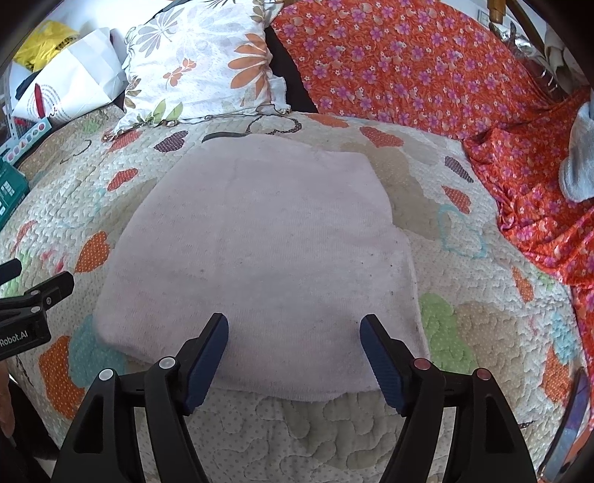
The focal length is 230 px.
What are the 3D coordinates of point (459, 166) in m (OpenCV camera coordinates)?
(0.323, -0.155, 0.357)

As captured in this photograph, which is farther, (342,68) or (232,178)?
(342,68)

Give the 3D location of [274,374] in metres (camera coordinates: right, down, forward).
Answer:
(-0.012, 0.071, 0.108)

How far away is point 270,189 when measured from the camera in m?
0.19

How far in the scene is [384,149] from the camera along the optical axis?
0.35 metres

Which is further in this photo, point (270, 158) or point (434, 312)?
point (270, 158)

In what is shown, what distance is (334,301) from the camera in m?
0.13

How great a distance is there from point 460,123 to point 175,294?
0.67 m

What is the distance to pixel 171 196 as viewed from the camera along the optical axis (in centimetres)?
16.3

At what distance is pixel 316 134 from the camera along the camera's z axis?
359mm

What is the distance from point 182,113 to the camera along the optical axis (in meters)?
0.39

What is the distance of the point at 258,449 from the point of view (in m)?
0.09

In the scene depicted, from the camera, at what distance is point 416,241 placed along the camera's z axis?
22.9cm

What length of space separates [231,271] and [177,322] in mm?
46

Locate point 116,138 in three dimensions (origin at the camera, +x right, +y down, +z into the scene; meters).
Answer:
(-0.414, -0.248, 0.367)

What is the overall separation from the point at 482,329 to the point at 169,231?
11.28 inches

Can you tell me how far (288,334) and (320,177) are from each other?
149 mm

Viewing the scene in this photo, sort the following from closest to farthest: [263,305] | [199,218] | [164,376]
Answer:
[164,376] → [263,305] → [199,218]

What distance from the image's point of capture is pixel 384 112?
46.3cm

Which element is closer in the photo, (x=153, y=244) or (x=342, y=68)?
(x=153, y=244)

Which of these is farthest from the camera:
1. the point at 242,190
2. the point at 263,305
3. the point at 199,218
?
the point at 242,190

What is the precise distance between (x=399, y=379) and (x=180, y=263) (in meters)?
0.13

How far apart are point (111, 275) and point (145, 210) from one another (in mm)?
58
